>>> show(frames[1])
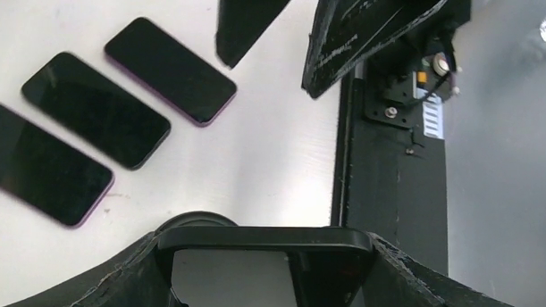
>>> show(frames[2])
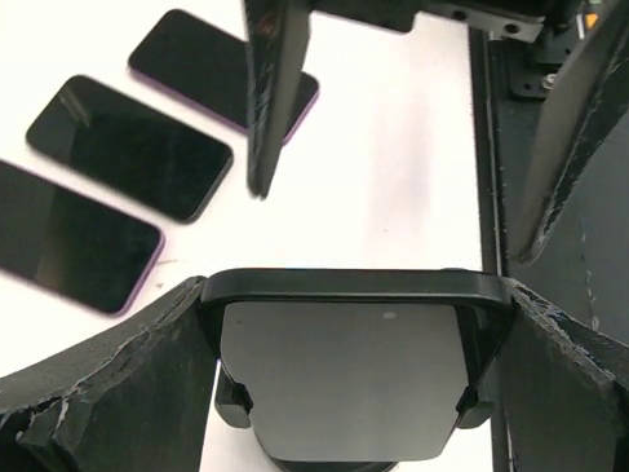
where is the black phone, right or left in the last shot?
left

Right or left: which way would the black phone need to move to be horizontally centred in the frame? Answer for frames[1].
right

